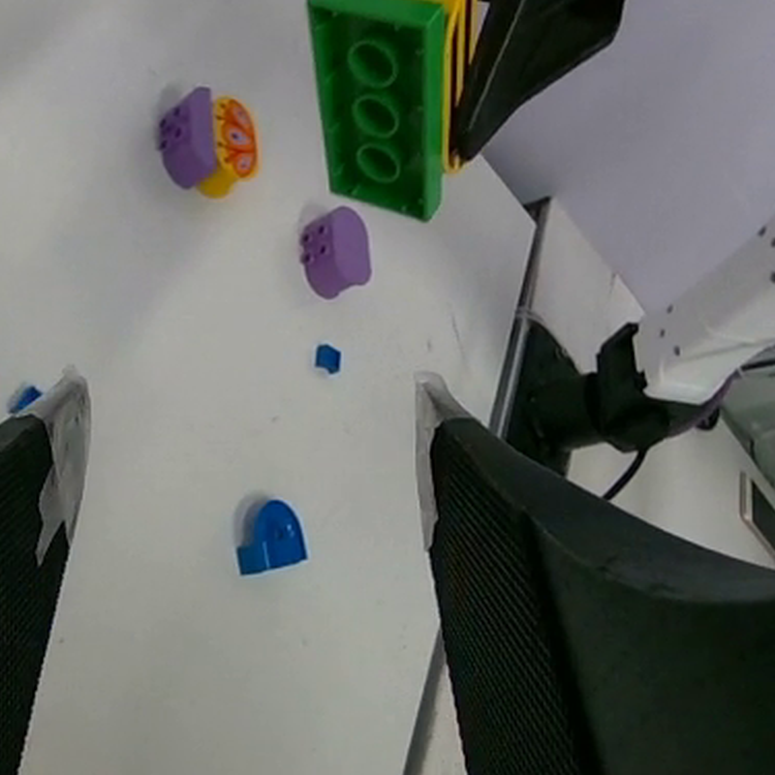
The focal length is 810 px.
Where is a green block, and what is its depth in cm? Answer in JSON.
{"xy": [377, 42], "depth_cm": 18.1}
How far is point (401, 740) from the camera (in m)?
0.52
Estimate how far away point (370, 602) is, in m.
0.54
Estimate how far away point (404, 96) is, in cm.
19.4
